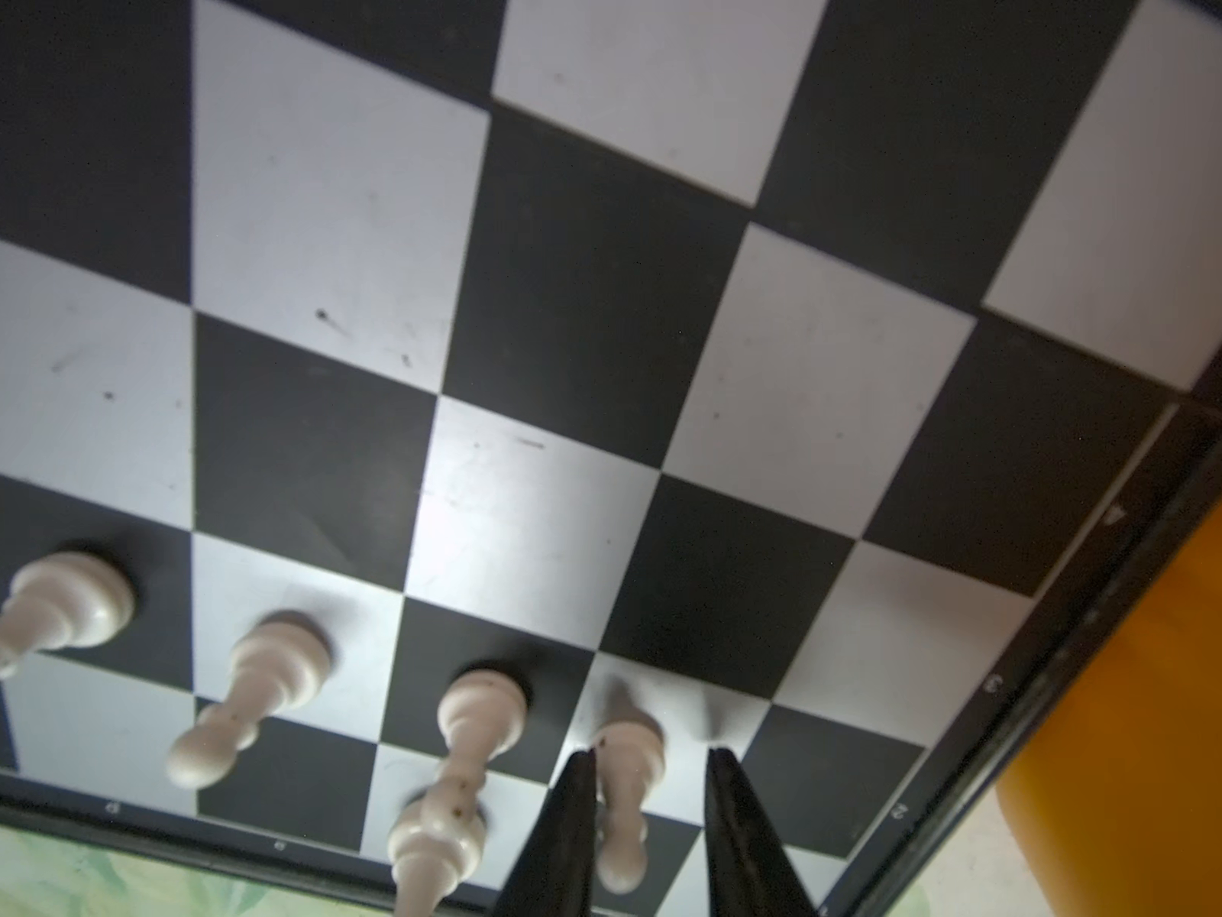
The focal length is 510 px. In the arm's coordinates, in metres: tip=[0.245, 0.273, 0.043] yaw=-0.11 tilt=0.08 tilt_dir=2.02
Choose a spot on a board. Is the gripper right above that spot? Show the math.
Board: pixel (535, 509)
Going straight down, the gripper lands at: (644, 777)
Offset right in the image ≈ -0.018 m
Offset up in the image ≈ 0.046 m
Image right, in the arm's axes = (cos(yaw), sin(yaw)) = (cos(-0.11), sin(-0.11)) = (0.994, -0.110)
Image up, in the arm's axes = (-sin(yaw), cos(yaw)) = (0.110, 0.994)
Move = offset right · image right + offset up · image up = -0.018 · (0.994, -0.110) + 0.046 · (0.110, 0.994) = (-0.013, 0.048) m
Target = tip + move = (0.245, 0.273) + (-0.013, 0.048) = (0.232, 0.321) m
Length of the move = √((-0.013)² + 0.048²) = 0.050 m
Lined up (within 0.02 m)? 0.050 ≥ 0.02, so no
